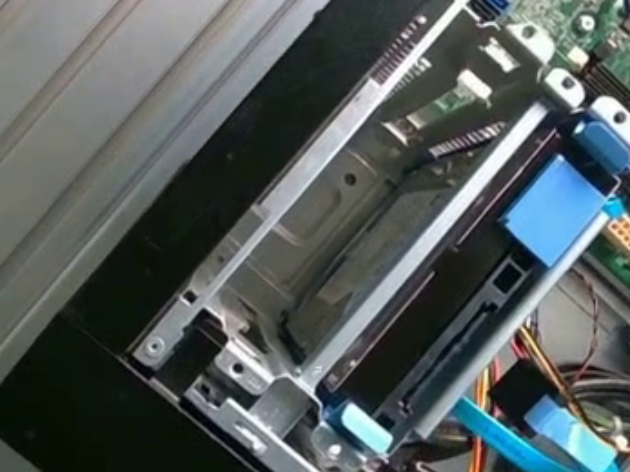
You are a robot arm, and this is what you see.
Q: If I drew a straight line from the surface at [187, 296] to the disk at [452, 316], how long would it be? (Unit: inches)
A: It comes to 3.0 inches.
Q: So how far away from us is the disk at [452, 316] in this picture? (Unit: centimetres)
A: Approximately 20.8 centimetres.
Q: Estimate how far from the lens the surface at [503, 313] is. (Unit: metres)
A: Estimated at 0.213 metres.
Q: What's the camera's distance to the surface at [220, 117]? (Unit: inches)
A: About 13.9 inches.
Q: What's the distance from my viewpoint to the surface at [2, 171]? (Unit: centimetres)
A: It's roughly 33.8 centimetres from the lens.
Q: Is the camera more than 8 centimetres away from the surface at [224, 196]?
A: yes
